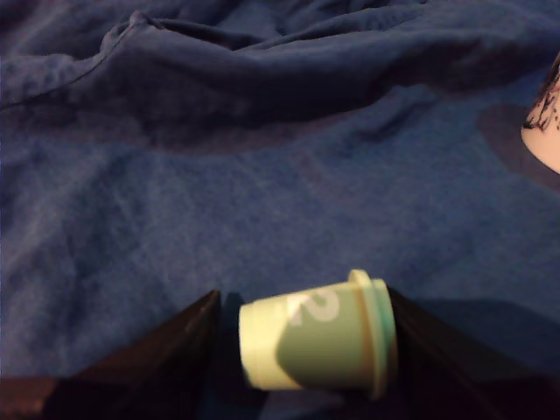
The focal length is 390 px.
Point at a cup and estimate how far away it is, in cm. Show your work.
Position in the image: (325, 337)
Edge pixels: (240, 334), (395, 334)
Span in pixels = 395 - 240 = 155 px
True span ~ 4.2 cm
Depth = focal length * true span / span in pixels = 390 * 4.2 / 155 = 10.6 cm
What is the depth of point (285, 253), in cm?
15.3
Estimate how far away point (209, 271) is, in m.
0.14
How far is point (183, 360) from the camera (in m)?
0.10
